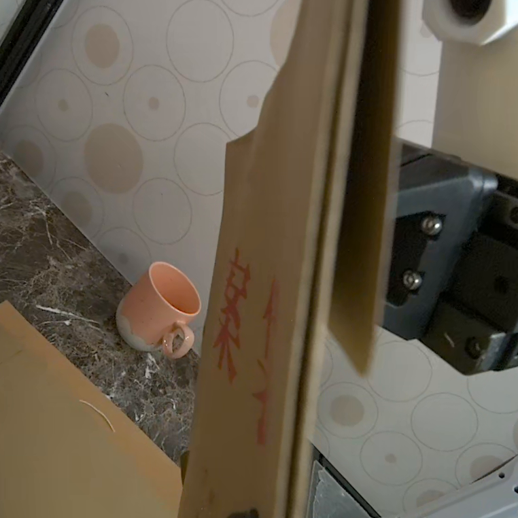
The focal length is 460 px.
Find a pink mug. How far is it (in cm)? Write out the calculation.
Location: (160, 309)
Edge pixels: (149, 351), (172, 266)
Size in pixels = sqrt((172 - 149)**2 + (351 - 266)**2) = 88 px
True size ~ 11.7 cm
Depth = focal length * true size / size in pixels = 460 * 11.7 / 88 = 61.2 cm
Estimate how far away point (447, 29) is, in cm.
16.4
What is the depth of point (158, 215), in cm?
76.4
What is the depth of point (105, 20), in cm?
69.6
